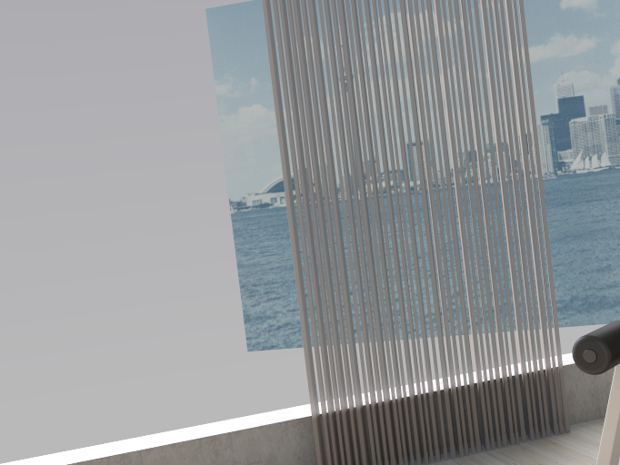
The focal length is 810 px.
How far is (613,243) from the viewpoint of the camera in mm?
30927

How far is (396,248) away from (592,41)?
99.5ft

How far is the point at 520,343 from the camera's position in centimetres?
330

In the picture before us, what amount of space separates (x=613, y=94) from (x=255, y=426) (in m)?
30.5

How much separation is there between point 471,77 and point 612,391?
1.75 meters

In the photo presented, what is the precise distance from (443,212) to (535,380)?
29.4m

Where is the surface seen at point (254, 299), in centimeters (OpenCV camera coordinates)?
(-238, 285, 3446)

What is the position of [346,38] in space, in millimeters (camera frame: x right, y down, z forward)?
(142, -747, 3103)

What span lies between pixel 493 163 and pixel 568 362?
3.12 ft

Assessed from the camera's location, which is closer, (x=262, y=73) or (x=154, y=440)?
(x=154, y=440)

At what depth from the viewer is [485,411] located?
10.6 ft

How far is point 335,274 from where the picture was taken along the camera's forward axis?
3068 mm

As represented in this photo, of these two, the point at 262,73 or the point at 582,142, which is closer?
the point at 582,142

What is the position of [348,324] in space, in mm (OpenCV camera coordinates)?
(148, 353, 3085)

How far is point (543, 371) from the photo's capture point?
332 centimetres

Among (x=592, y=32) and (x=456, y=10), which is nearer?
(x=456, y=10)

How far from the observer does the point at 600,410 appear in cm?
350

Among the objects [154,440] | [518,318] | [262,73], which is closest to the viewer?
[154,440]

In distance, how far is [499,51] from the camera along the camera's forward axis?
329 centimetres

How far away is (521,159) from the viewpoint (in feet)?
103

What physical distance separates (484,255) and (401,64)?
0.83 meters

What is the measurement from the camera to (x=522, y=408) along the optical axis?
3295 millimetres

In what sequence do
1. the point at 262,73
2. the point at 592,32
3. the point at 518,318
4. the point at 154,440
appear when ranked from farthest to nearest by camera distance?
the point at 262,73, the point at 592,32, the point at 518,318, the point at 154,440
